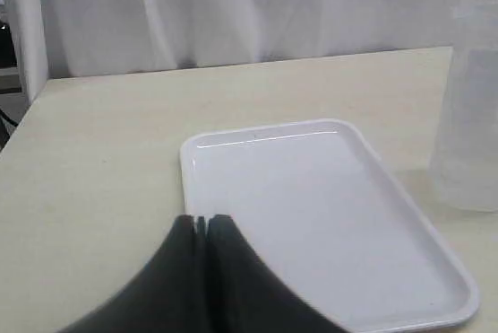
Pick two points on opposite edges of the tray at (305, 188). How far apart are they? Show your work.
True size ≈ 29.3 cm
Opposite edges: (219, 131), (469, 317)
Size in pixels = √((469 − 219)² + (317 − 131)²) = 312 px
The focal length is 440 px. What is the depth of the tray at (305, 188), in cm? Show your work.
Distance from the camera = focal length × true size ÷ size in pixels = 440 × 29.3 ÷ 312 = 41.3 cm
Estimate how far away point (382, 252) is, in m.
0.352
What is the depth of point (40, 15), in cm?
61.0
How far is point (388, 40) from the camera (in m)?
0.671
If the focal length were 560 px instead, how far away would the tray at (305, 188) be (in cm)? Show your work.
Distance from the camera = focal length × true size ÷ size in pixels = 560 × 29.3 ÷ 312 = 52.6 cm
